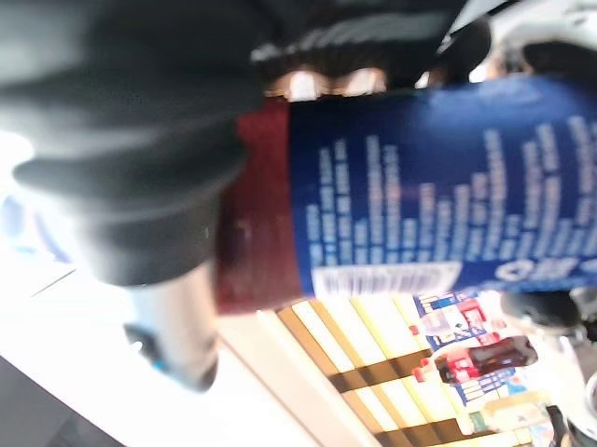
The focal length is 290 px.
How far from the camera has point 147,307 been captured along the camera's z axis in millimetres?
68

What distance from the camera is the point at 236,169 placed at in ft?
0.199

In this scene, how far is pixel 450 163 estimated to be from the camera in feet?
0.219

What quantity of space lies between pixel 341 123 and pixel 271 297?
0.049m

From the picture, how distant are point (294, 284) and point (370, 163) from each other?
0.120 ft

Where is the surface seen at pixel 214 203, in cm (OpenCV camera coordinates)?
(-1.5, -0.7, 6.2)

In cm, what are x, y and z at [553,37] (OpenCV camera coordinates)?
(7.5, -5.6, 8.1)

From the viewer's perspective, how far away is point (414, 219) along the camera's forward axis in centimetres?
6.9

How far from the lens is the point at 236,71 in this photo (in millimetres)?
52

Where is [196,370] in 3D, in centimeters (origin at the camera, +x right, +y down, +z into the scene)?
(-2.5, 3.7, 8.3)

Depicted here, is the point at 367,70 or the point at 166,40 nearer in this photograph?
the point at 166,40

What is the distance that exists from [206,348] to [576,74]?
0.391 feet

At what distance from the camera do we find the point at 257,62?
0.235 feet

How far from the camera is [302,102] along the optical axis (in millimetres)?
81

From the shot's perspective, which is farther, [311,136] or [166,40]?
[311,136]

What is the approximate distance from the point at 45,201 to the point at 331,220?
0.058m

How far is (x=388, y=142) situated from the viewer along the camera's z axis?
7.0 cm

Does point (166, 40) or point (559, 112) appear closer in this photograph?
point (166, 40)

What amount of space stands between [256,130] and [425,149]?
0.041 metres

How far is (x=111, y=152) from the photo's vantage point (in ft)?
0.160

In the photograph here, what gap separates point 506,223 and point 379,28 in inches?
2.12
